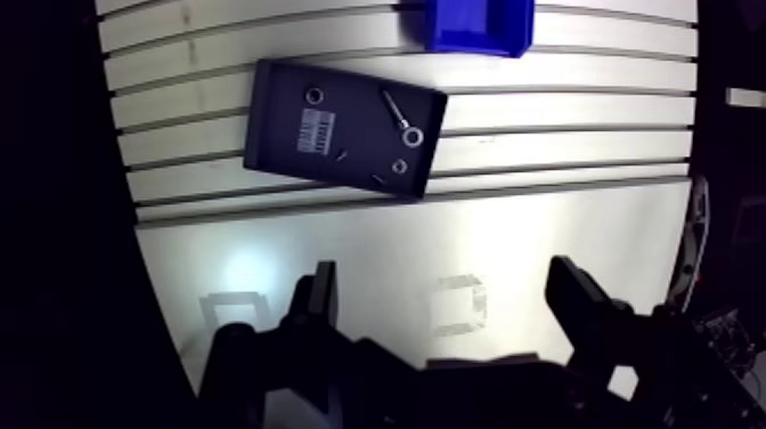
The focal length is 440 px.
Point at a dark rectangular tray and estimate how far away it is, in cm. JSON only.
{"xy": [304, 135], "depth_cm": 49.2}
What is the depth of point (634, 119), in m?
0.496
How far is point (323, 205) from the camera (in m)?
0.528
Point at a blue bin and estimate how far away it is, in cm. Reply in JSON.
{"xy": [474, 25], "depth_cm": 45.1}
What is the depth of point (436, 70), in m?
0.473
